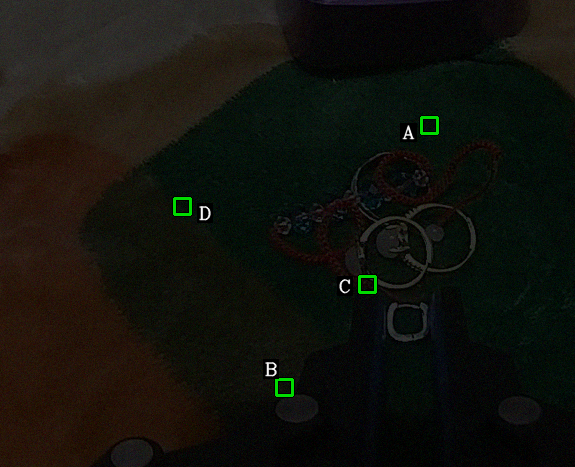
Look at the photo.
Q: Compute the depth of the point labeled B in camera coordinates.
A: 0.113 m
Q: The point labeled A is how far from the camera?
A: 0.155 m
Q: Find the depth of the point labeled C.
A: 0.130 m
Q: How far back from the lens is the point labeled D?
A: 0.143 m
